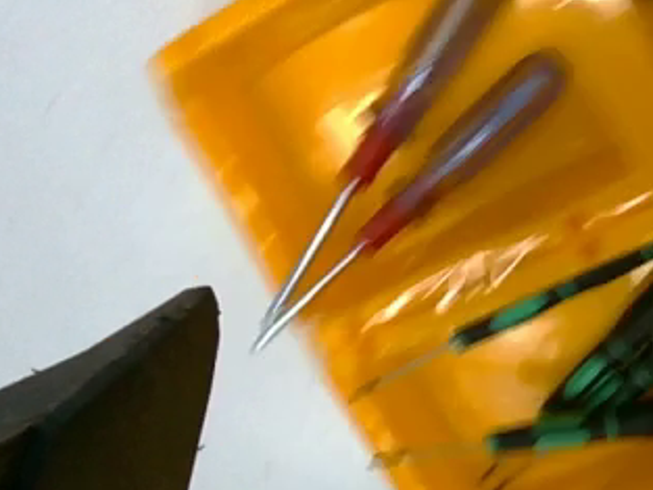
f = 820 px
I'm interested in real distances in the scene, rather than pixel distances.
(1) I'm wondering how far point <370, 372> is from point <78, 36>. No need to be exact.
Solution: That's roughly 0.21m.
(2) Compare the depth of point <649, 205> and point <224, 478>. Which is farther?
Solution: Point <224, 478>, I'd say.
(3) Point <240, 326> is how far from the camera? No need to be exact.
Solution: The camera is 0.41m from point <240, 326>.
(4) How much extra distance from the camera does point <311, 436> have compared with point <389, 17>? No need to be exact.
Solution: Around 0.09m deeper.
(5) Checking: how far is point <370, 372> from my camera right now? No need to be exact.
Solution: The camera is 0.35m from point <370, 372>.
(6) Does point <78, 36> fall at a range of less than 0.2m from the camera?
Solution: No.
